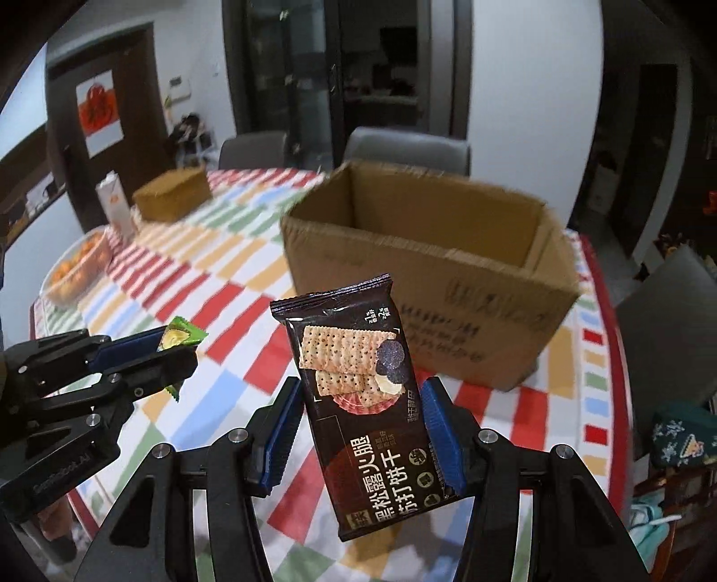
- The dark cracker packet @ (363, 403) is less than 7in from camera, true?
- yep
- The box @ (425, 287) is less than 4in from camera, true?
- nope
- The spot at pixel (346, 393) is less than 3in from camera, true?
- nope
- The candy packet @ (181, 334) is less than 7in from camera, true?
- yep
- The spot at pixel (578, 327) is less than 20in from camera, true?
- yep
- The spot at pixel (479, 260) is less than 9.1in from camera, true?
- yep
